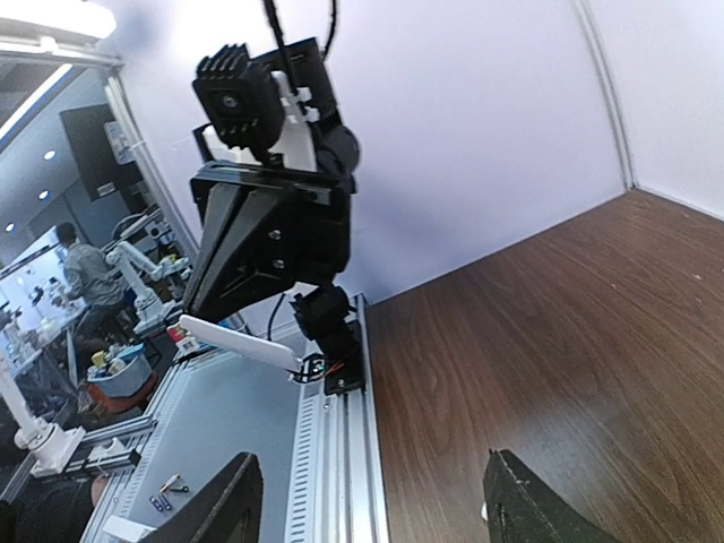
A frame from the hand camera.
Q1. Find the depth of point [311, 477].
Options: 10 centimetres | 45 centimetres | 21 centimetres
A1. 45 centimetres

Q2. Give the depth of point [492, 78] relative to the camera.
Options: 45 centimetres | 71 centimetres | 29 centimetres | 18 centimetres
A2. 71 centimetres

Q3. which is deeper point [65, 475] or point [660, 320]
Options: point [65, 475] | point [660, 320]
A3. point [65, 475]

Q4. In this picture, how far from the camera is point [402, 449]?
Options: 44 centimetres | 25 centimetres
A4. 44 centimetres

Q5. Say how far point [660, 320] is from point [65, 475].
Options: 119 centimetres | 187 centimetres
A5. 119 centimetres

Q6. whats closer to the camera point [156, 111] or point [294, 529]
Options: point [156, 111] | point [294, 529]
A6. point [294, 529]

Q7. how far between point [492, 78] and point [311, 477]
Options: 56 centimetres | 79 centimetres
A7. 79 centimetres

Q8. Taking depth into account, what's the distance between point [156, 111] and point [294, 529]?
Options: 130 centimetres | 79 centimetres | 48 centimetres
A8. 79 centimetres

